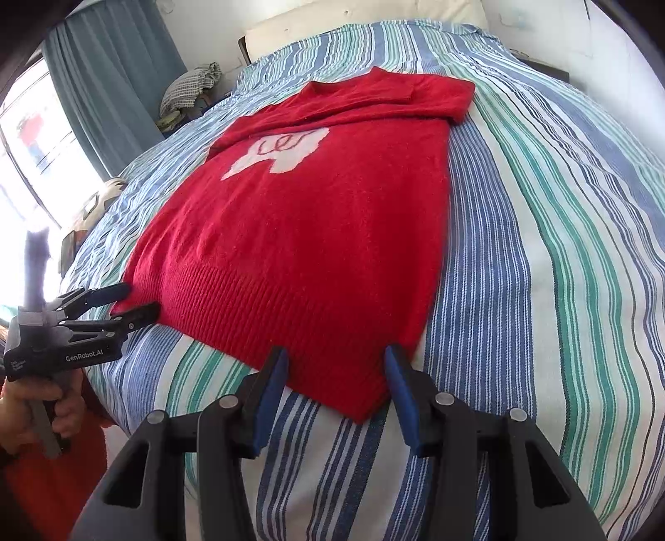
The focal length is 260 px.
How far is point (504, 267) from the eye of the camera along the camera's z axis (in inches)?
4.17

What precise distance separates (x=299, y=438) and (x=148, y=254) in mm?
238

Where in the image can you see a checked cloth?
(190, 83)

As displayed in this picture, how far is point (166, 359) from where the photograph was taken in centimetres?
13.4

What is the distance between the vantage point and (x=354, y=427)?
93 mm

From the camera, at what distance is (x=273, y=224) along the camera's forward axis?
160mm

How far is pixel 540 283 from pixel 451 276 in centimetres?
4.8

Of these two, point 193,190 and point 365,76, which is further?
point 365,76

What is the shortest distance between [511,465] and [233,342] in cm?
12.9

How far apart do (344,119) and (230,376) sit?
0.274 meters

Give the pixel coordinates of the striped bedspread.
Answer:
(540, 250)

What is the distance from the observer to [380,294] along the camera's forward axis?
0.372ft

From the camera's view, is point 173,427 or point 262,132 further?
point 262,132

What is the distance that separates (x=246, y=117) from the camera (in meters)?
0.388

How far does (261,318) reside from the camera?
0.407ft

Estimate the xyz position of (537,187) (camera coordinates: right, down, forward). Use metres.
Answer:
(0.144, -0.070, 0.129)

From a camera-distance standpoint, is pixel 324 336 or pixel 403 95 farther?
pixel 403 95

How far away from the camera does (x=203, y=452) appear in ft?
0.163

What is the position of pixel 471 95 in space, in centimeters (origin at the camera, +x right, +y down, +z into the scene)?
(17.2, -23.8, 21.7)

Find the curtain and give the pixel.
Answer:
(108, 75)
